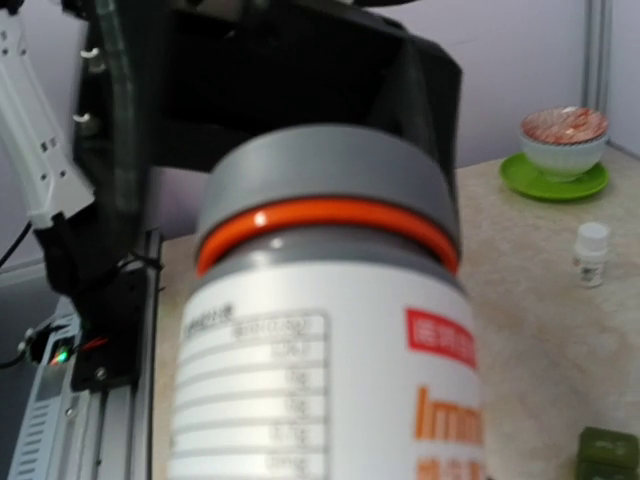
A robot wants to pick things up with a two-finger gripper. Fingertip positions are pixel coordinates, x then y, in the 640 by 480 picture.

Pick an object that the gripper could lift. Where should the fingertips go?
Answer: [[564, 252], [617, 261]]

